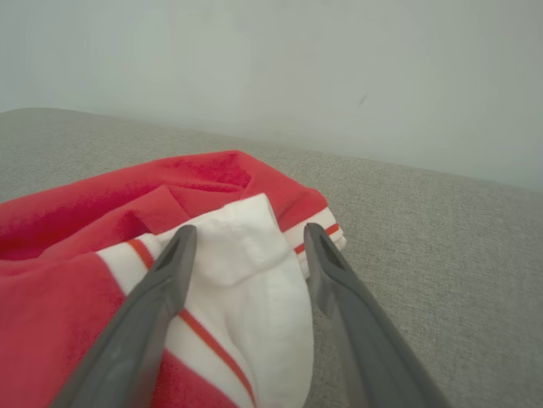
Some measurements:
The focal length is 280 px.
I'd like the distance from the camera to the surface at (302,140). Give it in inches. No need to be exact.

17

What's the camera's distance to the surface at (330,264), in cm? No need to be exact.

9

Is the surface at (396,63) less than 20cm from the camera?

Nope.

